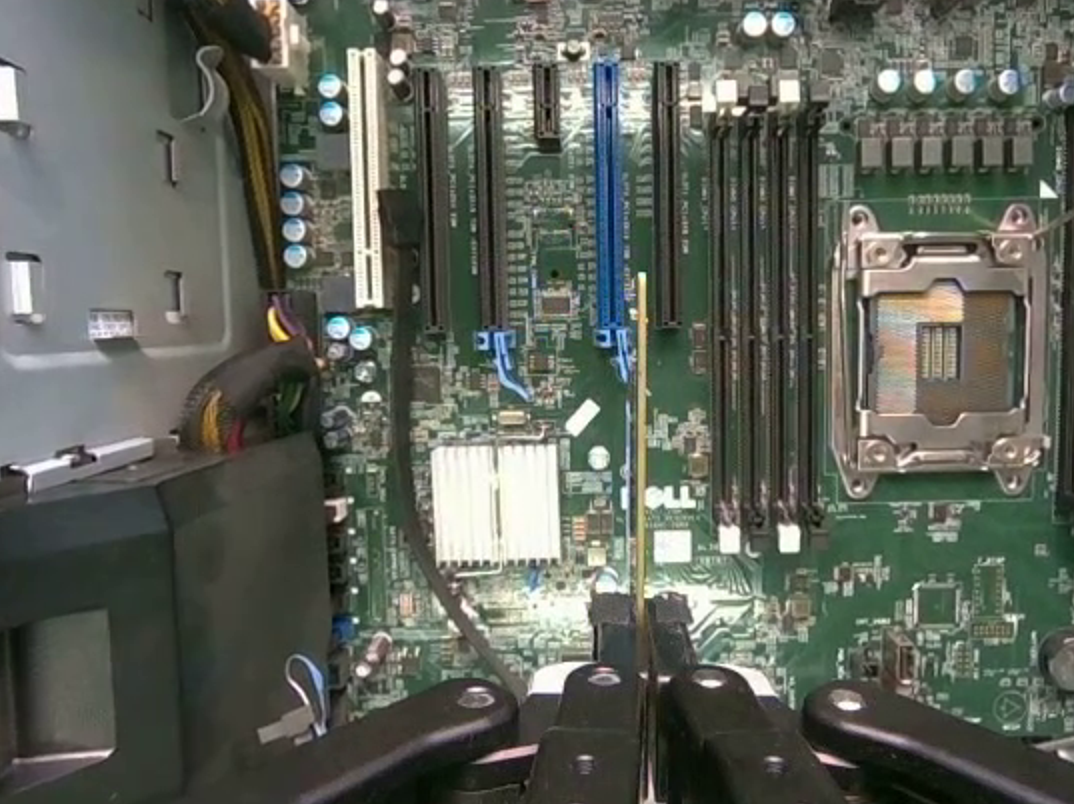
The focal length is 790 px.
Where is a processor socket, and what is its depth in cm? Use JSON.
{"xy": [937, 383], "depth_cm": 27.7}
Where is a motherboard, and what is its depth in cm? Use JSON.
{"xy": [777, 355], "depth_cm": 27.7}
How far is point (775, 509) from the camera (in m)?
0.28
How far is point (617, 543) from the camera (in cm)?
28.5
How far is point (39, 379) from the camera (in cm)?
16.4
